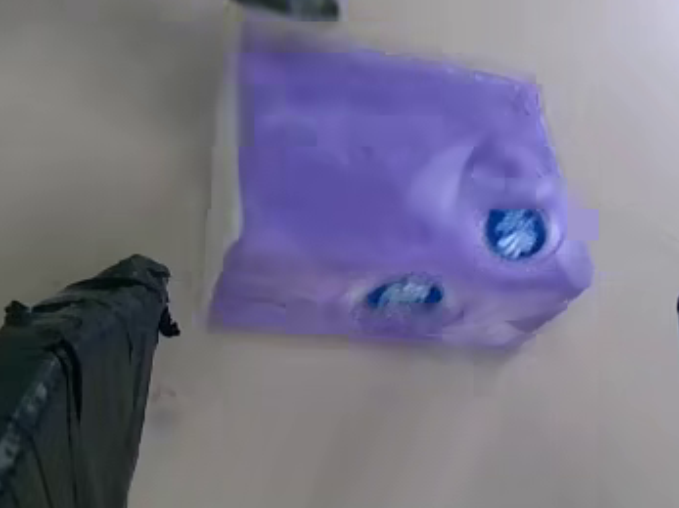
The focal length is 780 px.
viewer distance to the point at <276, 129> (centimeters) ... 21.7
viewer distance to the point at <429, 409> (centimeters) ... 24.1
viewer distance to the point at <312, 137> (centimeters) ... 21.9
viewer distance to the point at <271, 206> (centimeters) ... 20.2
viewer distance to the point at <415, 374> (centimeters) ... 24.7
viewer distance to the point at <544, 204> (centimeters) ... 23.1
